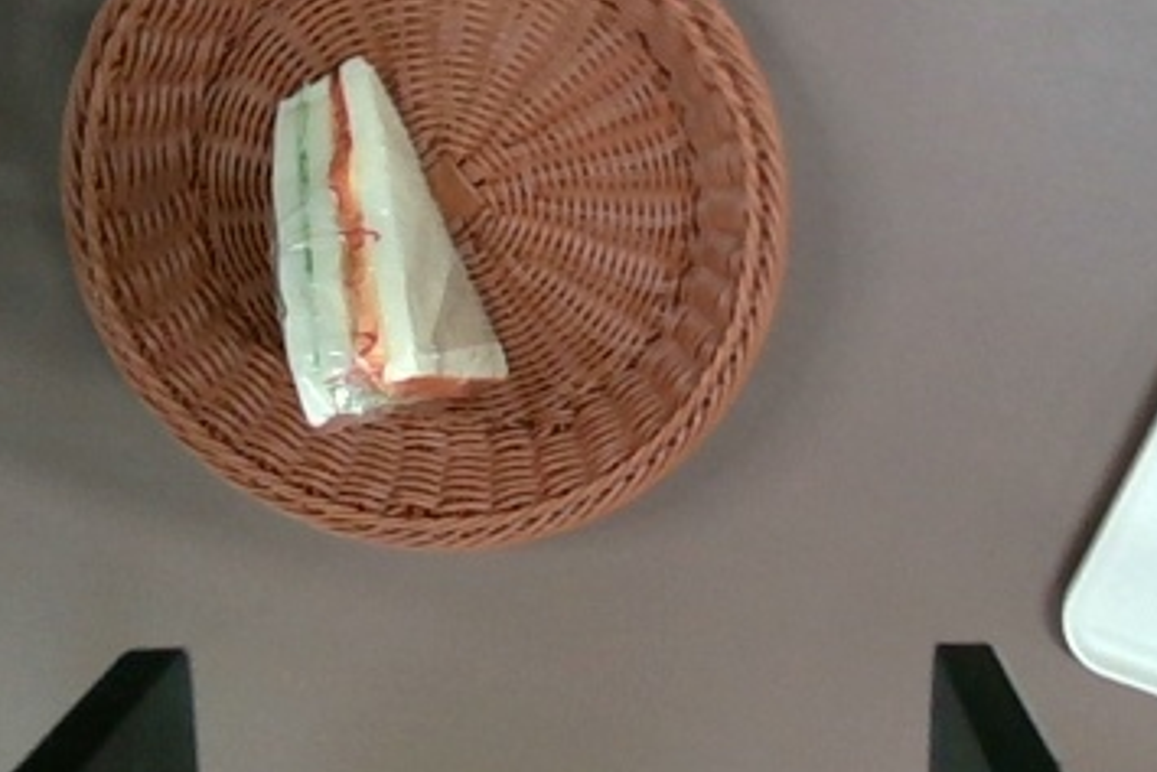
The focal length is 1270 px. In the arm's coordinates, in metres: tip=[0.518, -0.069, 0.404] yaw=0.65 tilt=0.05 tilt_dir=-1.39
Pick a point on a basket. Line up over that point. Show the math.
Basket: at (575, 83)
Spot straight below the gripper: (710, 184)
Error right in the image ≈ -0.056 m
Error up in the image ≈ 0.042 m
Image right, in the arm's axes = (cos(yaw), sin(yaw)) = (cos(0.65), sin(0.65)) = (0.796, 0.605)
Image up, in the arm's axes = (-sin(yaw), cos(yaw)) = (-0.605, 0.796)
Move = error right × image right + error up × image up = -0.056 × (0.796, 0.605) + 0.042 × (-0.605, 0.796) = (-0.070, 0.000) m
New position = tip + move = (0.518, -0.069) + (-0.070, 0.000) = (0.448, -0.069) m
Length of the move = √((-0.070)² + 0.000²) = 0.070 m
Already lined up (within 0.02 m)? 0.070 ≥ 0.02, so no
